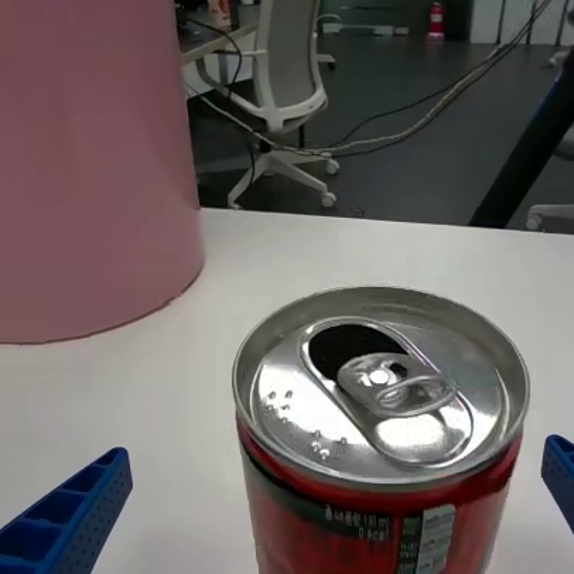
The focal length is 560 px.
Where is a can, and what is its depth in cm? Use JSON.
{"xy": [378, 468], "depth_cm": 8.4}
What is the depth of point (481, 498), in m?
0.088
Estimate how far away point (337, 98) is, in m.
4.042
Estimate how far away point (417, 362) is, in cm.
10.3
